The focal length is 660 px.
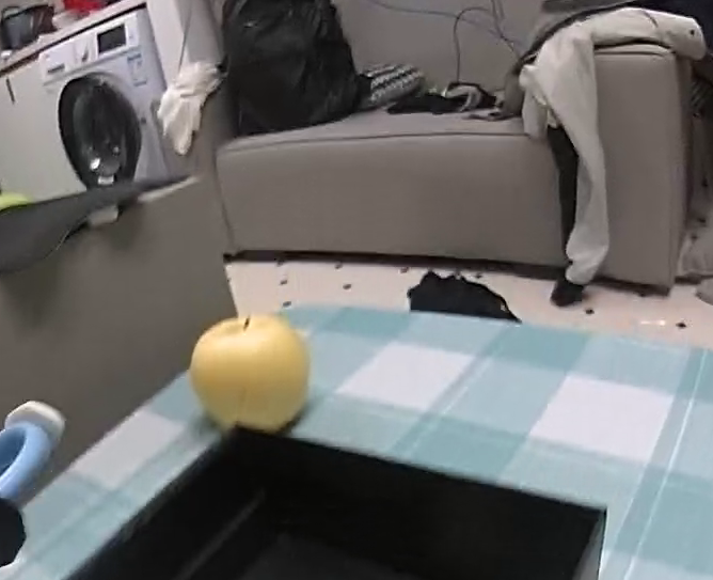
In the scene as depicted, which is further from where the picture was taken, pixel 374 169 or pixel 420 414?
pixel 374 169

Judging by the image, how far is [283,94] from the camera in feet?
5.333

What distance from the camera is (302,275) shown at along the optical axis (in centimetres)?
167.2

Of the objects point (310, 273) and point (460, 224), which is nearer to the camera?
point (460, 224)

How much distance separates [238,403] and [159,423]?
98 millimetres

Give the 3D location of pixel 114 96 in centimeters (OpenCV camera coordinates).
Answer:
(-78.2, -67.8, 203.7)

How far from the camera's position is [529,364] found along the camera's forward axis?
1.459 feet

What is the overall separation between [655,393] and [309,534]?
240 millimetres

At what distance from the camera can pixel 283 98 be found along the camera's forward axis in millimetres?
1631

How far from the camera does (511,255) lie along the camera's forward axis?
1407mm

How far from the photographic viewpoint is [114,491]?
1.245 ft

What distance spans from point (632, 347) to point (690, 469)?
0.139 meters

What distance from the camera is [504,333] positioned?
490mm

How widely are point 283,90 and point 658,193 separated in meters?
0.924

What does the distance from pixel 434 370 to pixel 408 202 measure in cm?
105.5

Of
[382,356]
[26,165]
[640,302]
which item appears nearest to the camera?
[382,356]

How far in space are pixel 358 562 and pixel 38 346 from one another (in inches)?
11.92

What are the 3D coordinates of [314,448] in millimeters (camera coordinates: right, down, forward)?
(-18, 67, 274)

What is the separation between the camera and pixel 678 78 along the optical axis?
114.5cm

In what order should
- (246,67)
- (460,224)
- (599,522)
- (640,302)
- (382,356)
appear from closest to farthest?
(599,522) → (382,356) → (640,302) → (460,224) → (246,67)

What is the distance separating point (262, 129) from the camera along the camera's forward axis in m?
1.697

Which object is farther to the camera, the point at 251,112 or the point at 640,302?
the point at 251,112

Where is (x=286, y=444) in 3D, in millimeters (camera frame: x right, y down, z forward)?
(-31, 68, 282)
